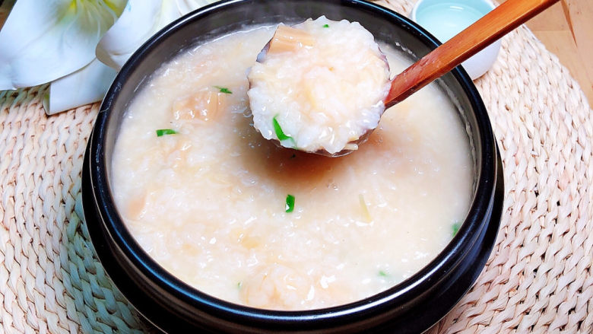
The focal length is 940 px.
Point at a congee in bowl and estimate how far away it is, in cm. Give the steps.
Position in the image: (284, 192)
Endpoints: (114, 158), (464, 216)
Apparent span = √((464 − 114)² + (216 − 158)²) = 355 px
True span ≈ 16.0 cm
Distance from the camera = focal length × true span ÷ apparent span = 940 × 16.0 ÷ 355 = 42.4 cm
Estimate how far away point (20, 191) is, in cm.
47.1
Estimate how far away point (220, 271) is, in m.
0.400
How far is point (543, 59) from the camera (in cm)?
52.9
